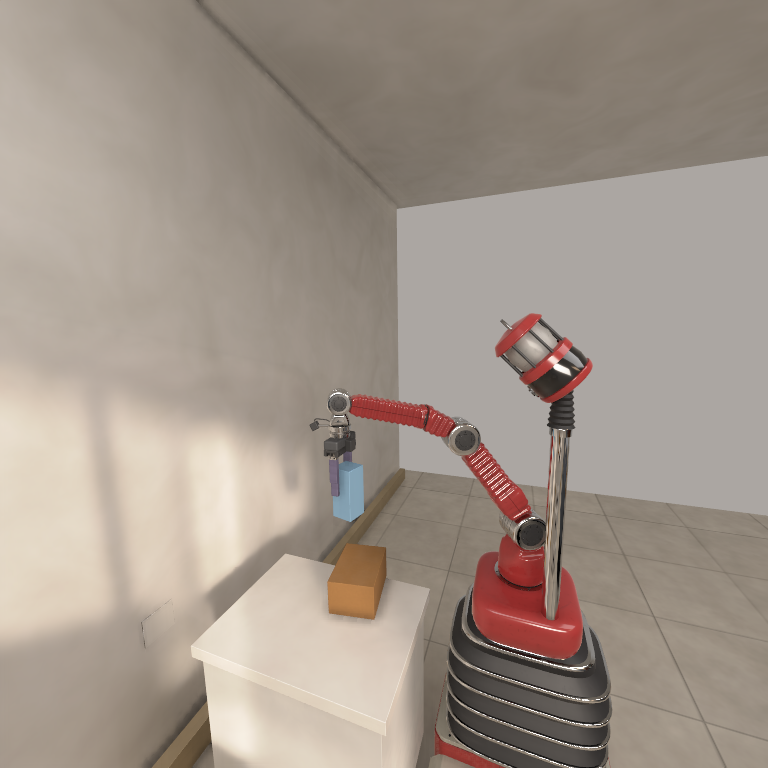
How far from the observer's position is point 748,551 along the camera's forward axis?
2.639 m

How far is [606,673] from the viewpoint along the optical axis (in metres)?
1.128

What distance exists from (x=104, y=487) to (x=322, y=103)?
87.33 inches

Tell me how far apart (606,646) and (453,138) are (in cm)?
322.4

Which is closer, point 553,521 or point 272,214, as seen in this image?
point 553,521

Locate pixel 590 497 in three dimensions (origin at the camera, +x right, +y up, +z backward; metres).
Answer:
(2.067, -1.136, -3.516)

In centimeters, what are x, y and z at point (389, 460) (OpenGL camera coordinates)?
(6.0, -82.8, -380.1)

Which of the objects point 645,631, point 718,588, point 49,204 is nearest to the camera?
point 49,204

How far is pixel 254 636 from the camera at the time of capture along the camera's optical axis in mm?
1110

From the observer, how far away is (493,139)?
2447mm

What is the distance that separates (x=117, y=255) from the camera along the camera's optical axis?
1151 millimetres

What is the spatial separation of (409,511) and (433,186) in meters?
3.026

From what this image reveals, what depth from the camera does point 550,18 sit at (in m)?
1.497

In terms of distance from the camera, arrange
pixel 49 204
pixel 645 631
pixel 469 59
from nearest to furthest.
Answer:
pixel 49 204
pixel 469 59
pixel 645 631

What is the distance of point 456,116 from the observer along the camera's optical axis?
2.175 meters

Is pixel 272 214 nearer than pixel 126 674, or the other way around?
pixel 126 674

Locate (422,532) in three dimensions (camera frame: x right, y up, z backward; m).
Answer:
(0.324, -1.251, -2.959)

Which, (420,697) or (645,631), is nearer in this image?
(420,697)

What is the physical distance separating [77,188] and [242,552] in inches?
62.79

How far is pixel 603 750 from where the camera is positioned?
1120 millimetres

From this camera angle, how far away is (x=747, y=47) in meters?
1.672

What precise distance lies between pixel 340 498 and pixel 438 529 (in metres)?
2.202

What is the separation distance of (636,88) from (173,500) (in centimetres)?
310.8
